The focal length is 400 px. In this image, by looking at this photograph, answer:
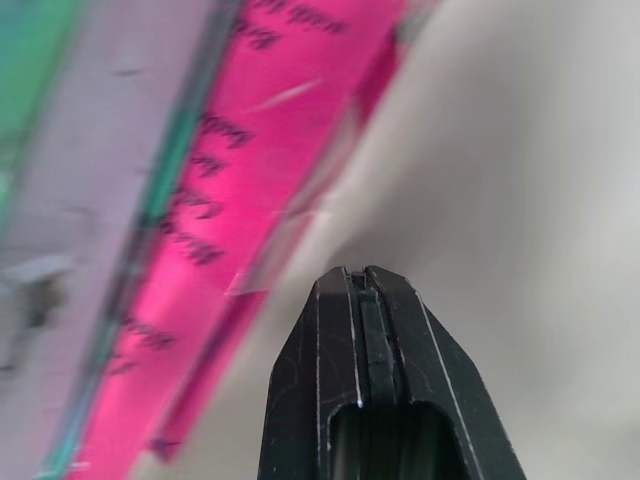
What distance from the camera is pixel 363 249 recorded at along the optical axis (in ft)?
0.326

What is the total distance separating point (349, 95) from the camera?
0.074 metres

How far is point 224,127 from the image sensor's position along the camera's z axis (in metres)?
0.081

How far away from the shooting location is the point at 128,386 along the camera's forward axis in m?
0.099

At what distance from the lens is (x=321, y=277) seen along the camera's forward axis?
0.083 m

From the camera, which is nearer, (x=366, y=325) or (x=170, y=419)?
(x=366, y=325)

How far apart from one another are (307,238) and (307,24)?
0.045m

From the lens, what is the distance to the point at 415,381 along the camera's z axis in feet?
0.196

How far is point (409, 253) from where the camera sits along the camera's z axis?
0.319 feet

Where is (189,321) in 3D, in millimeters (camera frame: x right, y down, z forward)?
(-28, 18, 90)

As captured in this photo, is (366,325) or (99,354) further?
(99,354)

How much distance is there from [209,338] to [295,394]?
0.040 metres

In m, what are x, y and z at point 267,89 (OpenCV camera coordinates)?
(-0.009, -0.030, 0.078)

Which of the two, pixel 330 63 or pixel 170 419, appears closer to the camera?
pixel 330 63

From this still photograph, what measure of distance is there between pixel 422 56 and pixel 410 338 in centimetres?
6.0

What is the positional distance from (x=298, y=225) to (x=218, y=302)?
0.024 m

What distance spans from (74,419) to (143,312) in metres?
0.035

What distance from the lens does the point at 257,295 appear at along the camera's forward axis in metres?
0.090

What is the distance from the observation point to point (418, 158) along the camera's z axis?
92 mm

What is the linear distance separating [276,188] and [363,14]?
36mm

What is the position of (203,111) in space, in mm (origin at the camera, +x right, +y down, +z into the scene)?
(-23, -27, 81)
